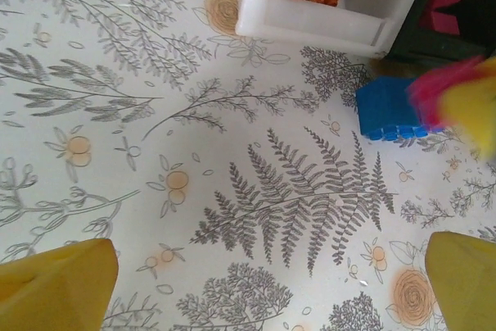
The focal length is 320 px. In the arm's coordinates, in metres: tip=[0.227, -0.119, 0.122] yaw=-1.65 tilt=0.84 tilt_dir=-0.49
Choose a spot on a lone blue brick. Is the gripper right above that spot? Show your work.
Lone blue brick: pixel (391, 108)
Spot straight below the gripper: (197, 243)
Gap right in the picture: about 0.130 m
Gap up in the picture: about 0.092 m
Picture right, in the arm's axes = (cos(yaw), sin(yaw)) = (cos(-1.65), sin(-1.65)) = (-0.079, -0.997)
Picture up, in the arm's axes = (-sin(yaw), cos(yaw)) = (0.997, -0.079)
Move = gap right * picture right + gap up * picture up = 0.130 * (-0.079, -0.997) + 0.092 * (0.997, -0.079) = (0.081, -0.137) m
Target = tip + move = (0.227, -0.119) + (0.081, -0.137) = (0.308, -0.256) m
Distance to move = sqrt(0.081^2 + (-0.137)^2) = 0.159 m
Lined up (within 0.02 m)? 0.159 >= 0.02, so no
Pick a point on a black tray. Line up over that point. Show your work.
Black tray: pixel (458, 49)
Spot straight below the gripper: (197, 243)
Gap right in the picture: about 0.201 m
Gap up in the picture: about 0.149 m
Picture right, in the arm's axes = (cos(yaw), sin(yaw)) = (cos(-1.65), sin(-1.65)) = (-0.079, -0.997)
Picture up, in the arm's axes = (-sin(yaw), cos(yaw)) = (0.997, -0.079)
Move = gap right * picture right + gap up * picture up = 0.201 * (-0.079, -0.997) + 0.149 * (0.997, -0.079) = (0.133, -0.212) m
Target = tip + move = (0.227, -0.119) + (0.133, -0.212) = (0.360, -0.331) m
Distance to move = sqrt(0.133^2 + (-0.212)^2) = 0.250 m
Lined up before the move (within 0.02 m)? 0.250 >= 0.02, so no
